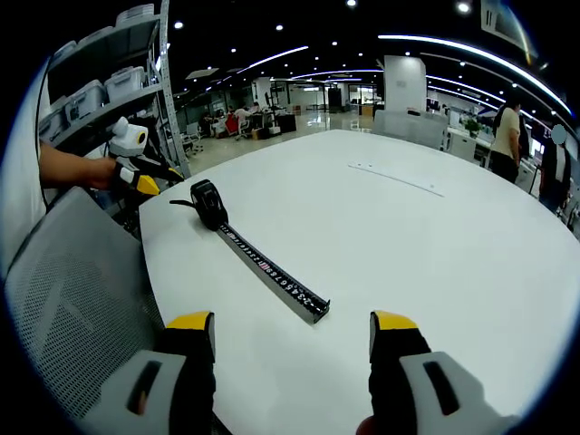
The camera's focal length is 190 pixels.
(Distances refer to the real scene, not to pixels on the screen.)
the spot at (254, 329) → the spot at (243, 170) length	51.7 centimetres
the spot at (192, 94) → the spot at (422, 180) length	699.9 centimetres
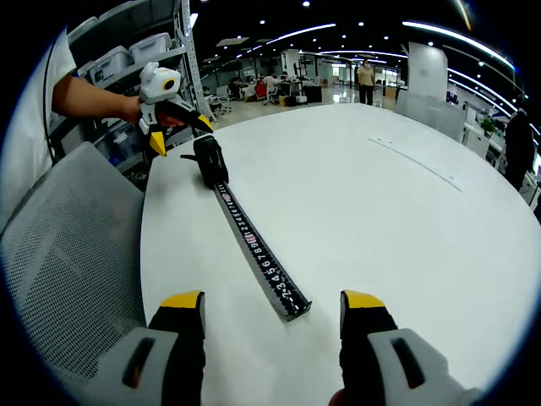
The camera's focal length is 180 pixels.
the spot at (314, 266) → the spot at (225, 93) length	568.3 centimetres
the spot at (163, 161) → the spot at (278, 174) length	40.6 centimetres
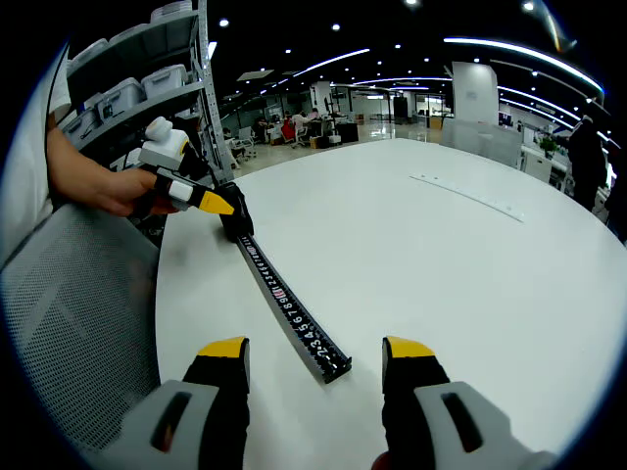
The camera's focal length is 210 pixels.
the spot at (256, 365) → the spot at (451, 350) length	17.1 centimetres
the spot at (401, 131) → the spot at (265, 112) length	408.3 centimetres
